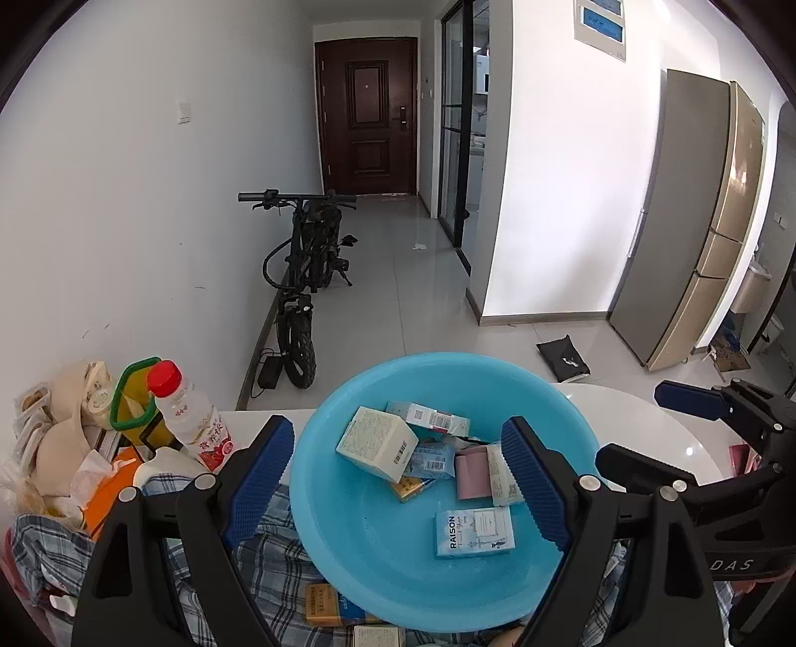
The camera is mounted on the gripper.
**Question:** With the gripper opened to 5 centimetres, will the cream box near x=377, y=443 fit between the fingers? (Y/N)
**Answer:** N

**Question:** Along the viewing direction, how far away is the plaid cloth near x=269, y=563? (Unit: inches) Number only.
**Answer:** 9.5

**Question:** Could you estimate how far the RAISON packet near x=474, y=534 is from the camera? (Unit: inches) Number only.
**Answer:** 10.8

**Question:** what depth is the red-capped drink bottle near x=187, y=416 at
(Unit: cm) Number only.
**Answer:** 25.9

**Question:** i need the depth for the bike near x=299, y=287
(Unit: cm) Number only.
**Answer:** 123.6

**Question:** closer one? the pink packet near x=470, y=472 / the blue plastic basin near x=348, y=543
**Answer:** blue plastic basin

